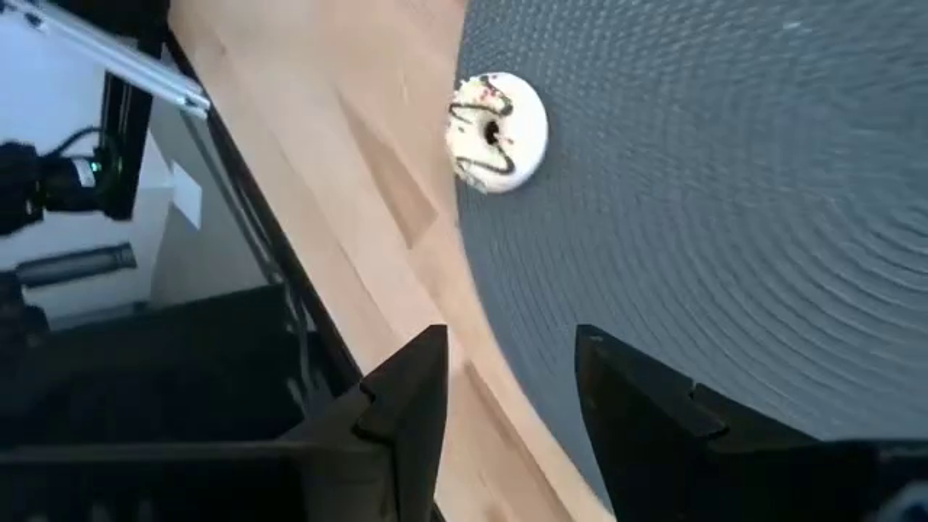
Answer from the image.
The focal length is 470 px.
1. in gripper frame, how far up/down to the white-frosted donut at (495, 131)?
Up 37mm.
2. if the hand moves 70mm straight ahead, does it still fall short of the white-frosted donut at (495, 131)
Yep.
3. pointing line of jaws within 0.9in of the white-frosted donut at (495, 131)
Nope.
